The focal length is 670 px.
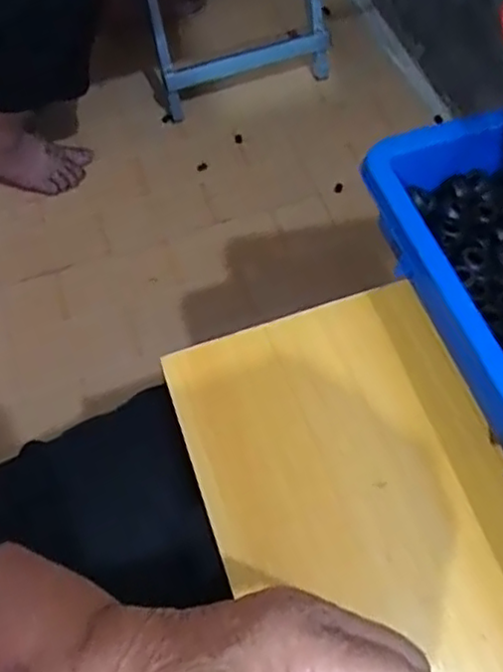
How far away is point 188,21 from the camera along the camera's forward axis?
121.1 cm

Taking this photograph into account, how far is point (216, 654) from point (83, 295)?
2.611ft

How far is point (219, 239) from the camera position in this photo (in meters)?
1.006

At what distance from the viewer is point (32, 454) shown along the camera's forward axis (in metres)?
0.434

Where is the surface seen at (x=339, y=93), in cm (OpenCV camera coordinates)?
(15.6, -42.7, 115.0)

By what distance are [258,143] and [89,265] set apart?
34.7cm

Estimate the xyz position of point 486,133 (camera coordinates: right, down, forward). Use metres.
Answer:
(0.140, -0.122, 0.400)

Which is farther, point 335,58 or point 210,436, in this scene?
point 335,58

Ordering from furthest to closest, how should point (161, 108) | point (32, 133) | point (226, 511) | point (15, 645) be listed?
point (161, 108) → point (32, 133) → point (226, 511) → point (15, 645)

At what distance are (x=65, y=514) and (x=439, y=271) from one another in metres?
0.259

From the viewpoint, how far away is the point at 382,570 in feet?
1.190

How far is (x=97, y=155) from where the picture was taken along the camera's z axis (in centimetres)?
104.1

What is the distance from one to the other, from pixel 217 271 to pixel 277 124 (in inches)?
11.82

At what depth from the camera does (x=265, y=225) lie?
102.3 centimetres

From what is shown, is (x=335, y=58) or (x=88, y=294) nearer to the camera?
(x=88, y=294)

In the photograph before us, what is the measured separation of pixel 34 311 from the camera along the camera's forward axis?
3.184ft

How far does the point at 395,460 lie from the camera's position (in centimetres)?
37.9

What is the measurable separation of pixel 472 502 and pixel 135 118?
880 millimetres

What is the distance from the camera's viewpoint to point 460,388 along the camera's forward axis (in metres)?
0.401

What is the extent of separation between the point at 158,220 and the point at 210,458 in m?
0.698

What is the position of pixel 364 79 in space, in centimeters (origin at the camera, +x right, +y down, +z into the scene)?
(20.1, -45.6, 115.4)

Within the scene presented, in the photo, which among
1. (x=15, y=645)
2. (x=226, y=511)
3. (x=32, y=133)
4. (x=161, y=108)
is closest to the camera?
(x=15, y=645)

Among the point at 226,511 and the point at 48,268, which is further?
the point at 48,268
